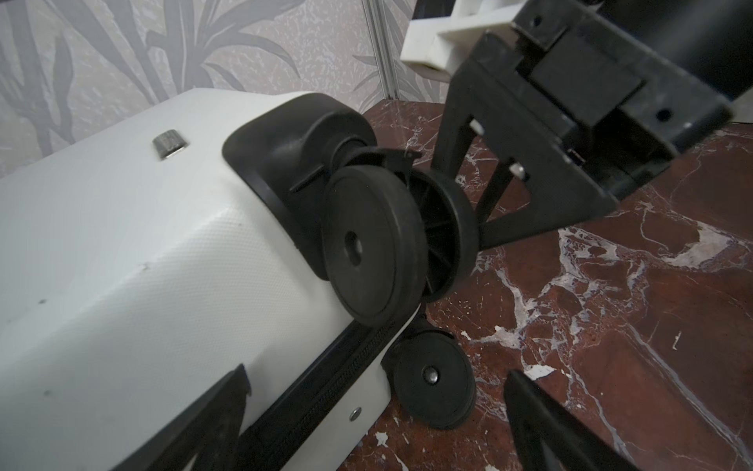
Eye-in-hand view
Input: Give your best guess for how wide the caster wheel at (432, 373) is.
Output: about 57 mm
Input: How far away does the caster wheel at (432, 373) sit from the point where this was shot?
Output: about 193 mm
